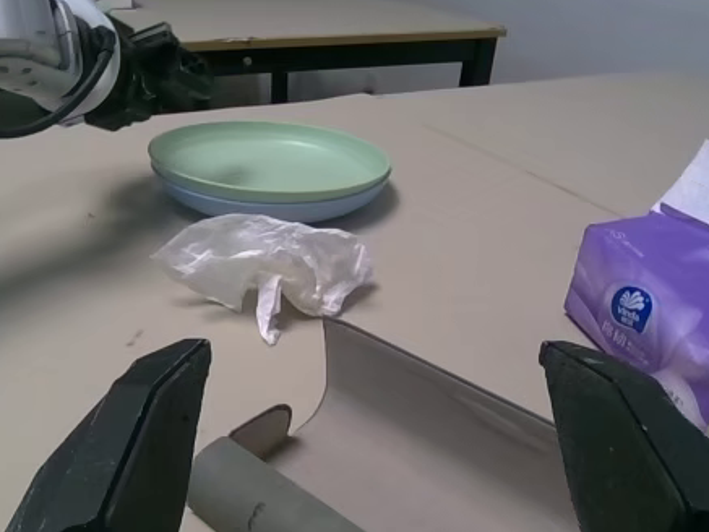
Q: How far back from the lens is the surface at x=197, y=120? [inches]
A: 26.5 in
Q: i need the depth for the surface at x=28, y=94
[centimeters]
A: 35.1 cm
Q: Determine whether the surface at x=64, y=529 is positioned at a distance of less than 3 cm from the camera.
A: No
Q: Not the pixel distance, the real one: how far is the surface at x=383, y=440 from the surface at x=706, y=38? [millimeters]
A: 1481 mm
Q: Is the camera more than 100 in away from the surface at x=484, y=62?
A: No
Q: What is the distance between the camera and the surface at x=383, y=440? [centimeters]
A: 27.1 cm
